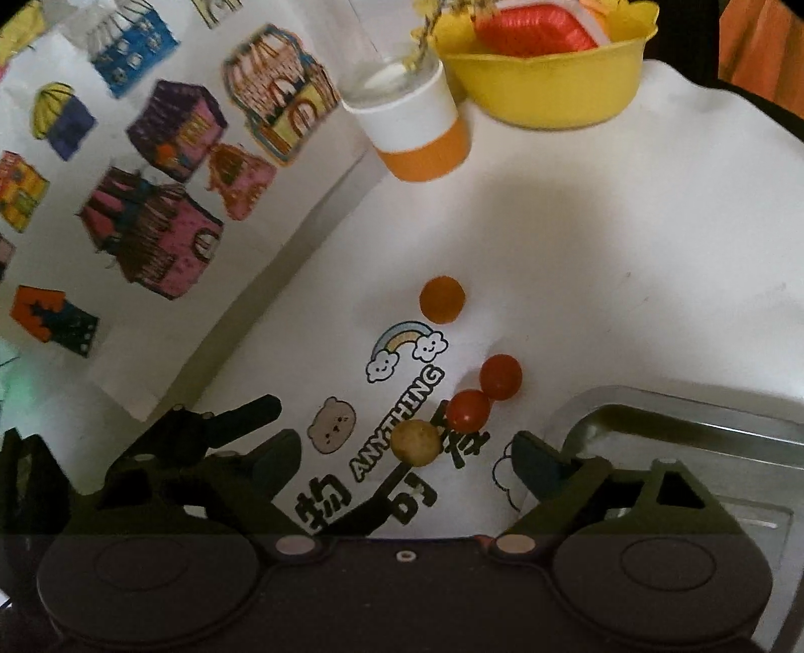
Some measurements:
What's the depth of the orange-brown ball fruit at pixel x=442, y=298 in this frame? 23.0 centimetres
What's the depth of the yellowish-brown fruit at pixel x=414, y=438 in this frame? 20.1 centimetres
What's the depth of the metal tray at pixel x=634, y=420 in this frame? 16.9 centimetres
